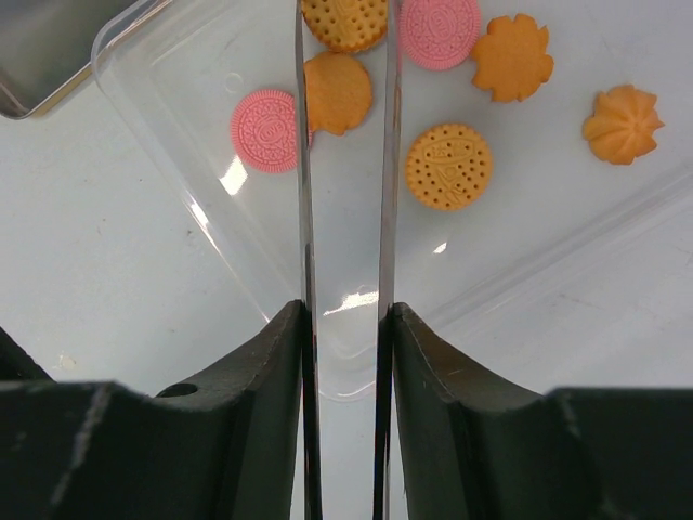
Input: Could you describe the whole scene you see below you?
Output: Several round and flower-shaped pieces that look like cookies, in pink, orange and yellow-orange, lie on a clear plastic tray or lid. It rests on a pale surface, with the corner of a metallic tray or tin at the top left. My dark gripper with two long, thin, shiny fingers reaches in from the bottom.
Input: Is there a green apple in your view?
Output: No, there isn't.
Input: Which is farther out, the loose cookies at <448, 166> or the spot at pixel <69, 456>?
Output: The loose cookies at <448, 166> sits farther back.
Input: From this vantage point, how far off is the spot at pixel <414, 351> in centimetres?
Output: 10 cm or so.
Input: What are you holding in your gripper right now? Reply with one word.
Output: Nothing
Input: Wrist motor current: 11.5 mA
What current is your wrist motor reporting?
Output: My wrist motor is reporting 11.5 mA.
